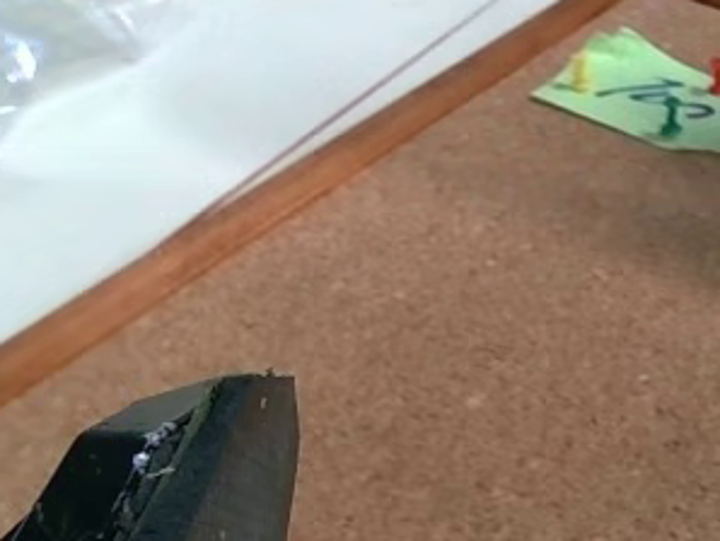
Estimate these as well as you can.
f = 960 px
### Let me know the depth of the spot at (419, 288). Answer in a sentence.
The range from the camera to the spot at (419, 288) is 27.2 centimeters.

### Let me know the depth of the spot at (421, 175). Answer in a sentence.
The range from the camera to the spot at (421, 175) is 31.5 centimeters.

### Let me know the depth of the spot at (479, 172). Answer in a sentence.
The range from the camera to the spot at (479, 172) is 31.3 centimeters.

